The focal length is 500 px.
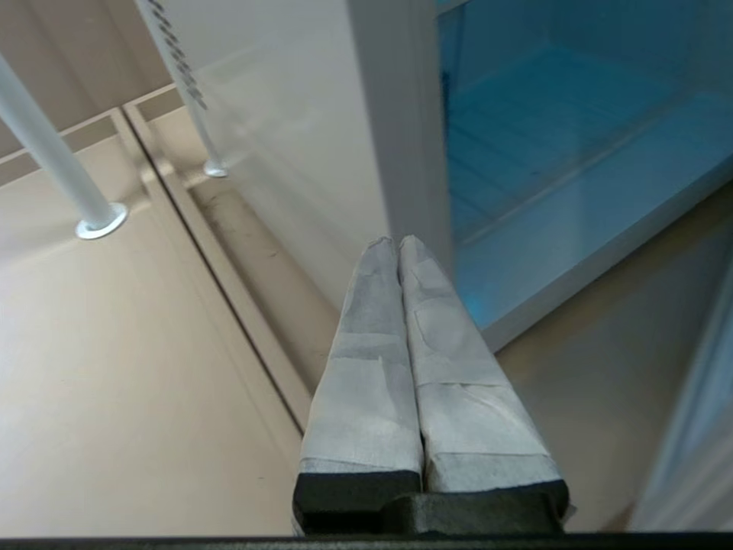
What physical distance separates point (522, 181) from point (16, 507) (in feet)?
1.458

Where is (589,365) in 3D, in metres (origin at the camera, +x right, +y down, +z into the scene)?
(0.150, 0.061, 0.338)

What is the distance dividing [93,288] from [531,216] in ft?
1.369

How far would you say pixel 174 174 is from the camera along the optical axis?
57.5 cm

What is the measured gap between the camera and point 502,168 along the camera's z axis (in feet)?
1.350

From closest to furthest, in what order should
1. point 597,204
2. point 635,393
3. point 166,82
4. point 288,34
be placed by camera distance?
point 288,34
point 635,393
point 597,204
point 166,82

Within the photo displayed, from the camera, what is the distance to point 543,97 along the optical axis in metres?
0.463

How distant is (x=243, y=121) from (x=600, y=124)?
299 millimetres

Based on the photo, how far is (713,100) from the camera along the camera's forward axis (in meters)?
0.418

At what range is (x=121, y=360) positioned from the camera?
0.417 metres

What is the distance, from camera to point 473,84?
495 mm

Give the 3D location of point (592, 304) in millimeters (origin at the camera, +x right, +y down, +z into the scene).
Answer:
(166, 22, 369)

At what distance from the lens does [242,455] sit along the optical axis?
0.335 m

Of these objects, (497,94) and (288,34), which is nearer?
(288,34)

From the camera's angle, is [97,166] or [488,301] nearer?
[488,301]

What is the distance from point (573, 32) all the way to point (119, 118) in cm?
56.3

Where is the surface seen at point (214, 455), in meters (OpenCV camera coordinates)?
(-0.105, 0.125, 0.339)

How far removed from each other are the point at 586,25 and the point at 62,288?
575 millimetres

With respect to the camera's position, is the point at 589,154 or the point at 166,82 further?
the point at 166,82

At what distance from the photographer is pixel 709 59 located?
404 mm

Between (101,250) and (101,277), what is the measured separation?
0.043 m

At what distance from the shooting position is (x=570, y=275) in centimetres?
34.0

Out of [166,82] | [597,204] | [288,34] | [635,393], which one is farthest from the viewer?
[166,82]
